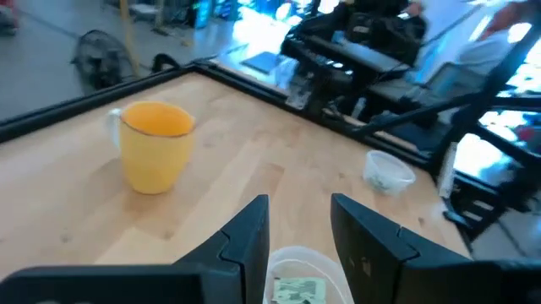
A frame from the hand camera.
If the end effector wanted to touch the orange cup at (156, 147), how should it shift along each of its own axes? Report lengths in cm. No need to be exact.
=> 14 centimetres to the left; 4 centimetres down; 19 centimetres forward.
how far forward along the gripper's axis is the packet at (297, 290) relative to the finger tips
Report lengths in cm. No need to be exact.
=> Roughly 12 centimetres.
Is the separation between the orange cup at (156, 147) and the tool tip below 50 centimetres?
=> Yep.
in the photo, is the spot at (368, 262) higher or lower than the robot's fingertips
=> Lower.
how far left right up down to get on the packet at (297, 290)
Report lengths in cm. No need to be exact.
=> 2 centimetres to the right; 17 centimetres down.
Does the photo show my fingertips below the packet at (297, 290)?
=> Nope.
